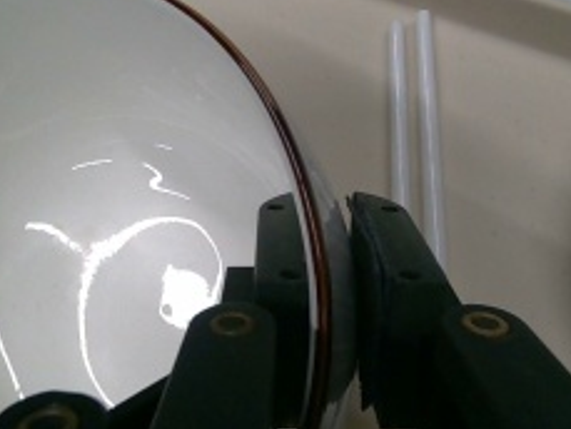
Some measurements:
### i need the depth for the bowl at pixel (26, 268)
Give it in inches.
~6.6 in

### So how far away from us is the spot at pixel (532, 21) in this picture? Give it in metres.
~0.132 m

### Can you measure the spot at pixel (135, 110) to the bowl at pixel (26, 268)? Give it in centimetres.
~6.6 cm

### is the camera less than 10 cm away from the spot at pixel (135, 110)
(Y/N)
N

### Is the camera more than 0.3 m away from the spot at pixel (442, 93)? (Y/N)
N

